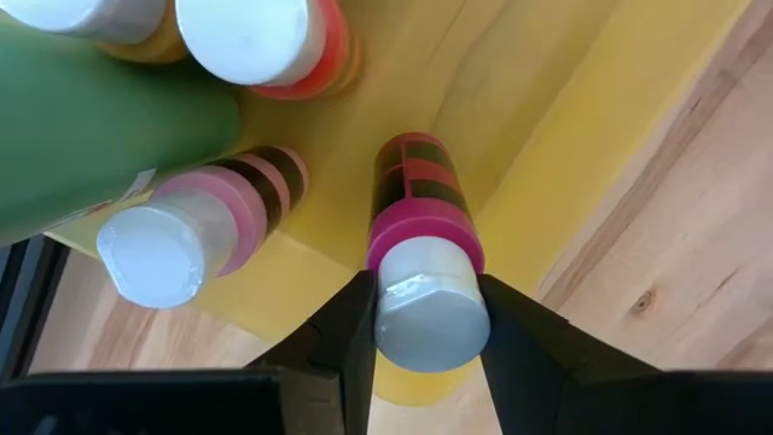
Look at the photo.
Does the pink-banded paint bottle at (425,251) have a width above 0.06 m? No.
Work out the camera-relative left/right, up/down and forward/back move that takes the white cap at (167,239) to the spot where the pink-banded paint bottle at (425,251) is. 0.062 m right; 0.003 m down; 0.002 m forward.
